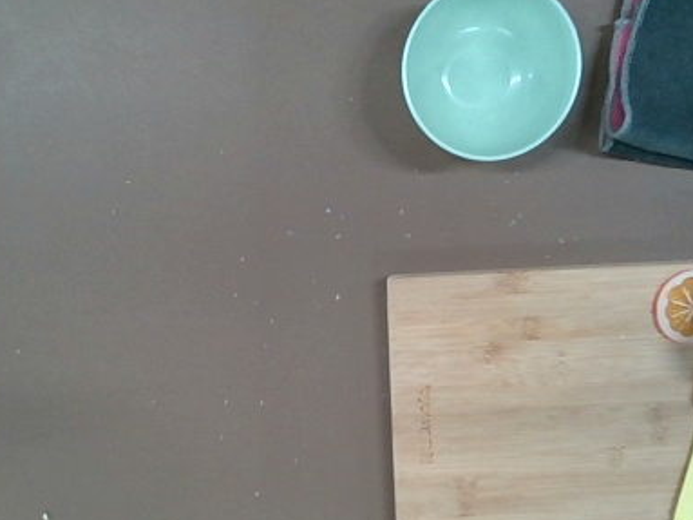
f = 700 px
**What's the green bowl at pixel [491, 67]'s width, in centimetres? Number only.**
11.8

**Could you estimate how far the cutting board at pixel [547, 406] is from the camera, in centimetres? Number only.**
55.6

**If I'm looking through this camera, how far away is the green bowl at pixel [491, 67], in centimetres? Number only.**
50.5

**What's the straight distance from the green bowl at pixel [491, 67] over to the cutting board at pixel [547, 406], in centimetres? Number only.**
26.3

